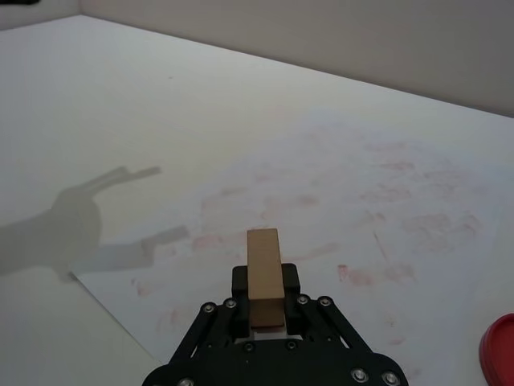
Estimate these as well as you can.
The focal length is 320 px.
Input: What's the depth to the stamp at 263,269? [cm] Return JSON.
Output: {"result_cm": 16.7}
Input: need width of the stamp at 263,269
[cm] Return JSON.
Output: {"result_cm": 1.8}
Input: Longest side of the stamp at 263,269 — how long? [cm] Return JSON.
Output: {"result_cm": 5.5}
